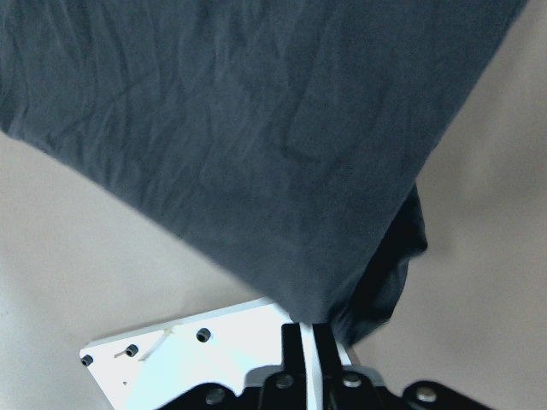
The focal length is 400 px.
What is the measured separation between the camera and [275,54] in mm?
191

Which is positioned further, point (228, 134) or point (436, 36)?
point (228, 134)

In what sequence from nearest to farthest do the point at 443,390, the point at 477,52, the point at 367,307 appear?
the point at 443,390
the point at 477,52
the point at 367,307

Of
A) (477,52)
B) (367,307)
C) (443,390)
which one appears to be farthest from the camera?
(367,307)

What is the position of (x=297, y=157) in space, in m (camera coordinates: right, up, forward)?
(0.011, 0.023, 0.196)

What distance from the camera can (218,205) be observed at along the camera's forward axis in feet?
0.706

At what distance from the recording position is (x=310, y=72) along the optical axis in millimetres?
188

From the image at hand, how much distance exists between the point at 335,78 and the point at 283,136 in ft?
0.121

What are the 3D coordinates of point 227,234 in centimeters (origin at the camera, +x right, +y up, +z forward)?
(-2.6, -1.7, 21.6)

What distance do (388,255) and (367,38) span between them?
0.100m

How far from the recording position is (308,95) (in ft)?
0.624

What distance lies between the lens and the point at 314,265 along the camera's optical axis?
0.197 metres

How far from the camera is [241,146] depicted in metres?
0.206

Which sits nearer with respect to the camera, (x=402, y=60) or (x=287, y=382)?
(x=287, y=382)

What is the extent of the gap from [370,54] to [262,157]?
7.0 cm

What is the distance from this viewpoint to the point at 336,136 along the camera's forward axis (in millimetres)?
189

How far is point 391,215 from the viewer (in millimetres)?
186

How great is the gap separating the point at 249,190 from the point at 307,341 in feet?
0.262

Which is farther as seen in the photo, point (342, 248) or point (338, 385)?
point (342, 248)

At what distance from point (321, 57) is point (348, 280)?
106mm

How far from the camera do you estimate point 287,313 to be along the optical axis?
20.5 cm

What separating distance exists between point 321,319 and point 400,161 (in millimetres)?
84

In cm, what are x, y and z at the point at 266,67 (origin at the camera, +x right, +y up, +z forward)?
(-0.4, 6.7, 19.4)
